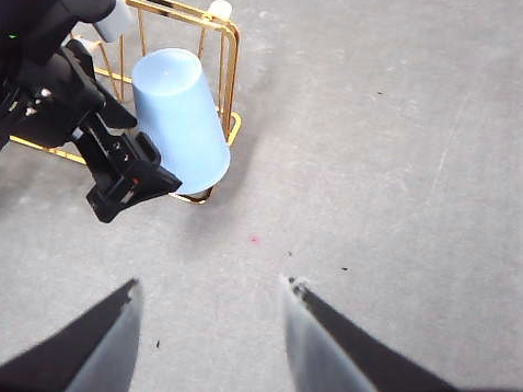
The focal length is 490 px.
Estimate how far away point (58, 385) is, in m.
0.08
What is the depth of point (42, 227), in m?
0.46
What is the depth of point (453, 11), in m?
0.68
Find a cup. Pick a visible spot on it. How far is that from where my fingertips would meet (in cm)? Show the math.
Where the fingertips would meet: at (220, 290), depth ≈ 13.4 cm
Cup: at (176, 114), depth ≈ 37.5 cm
Forward = object depth - fingertip depth = 37.5 - 13.4 = 24.1 cm
Right of the fingertips ≈ -3.4 cm
Down from the fingertips ≈ -8.8 cm
Total distance = √(forward² + right² + down²) = √(24.1² + (-3.4)² + (-8.8)²) = 25.9 cm
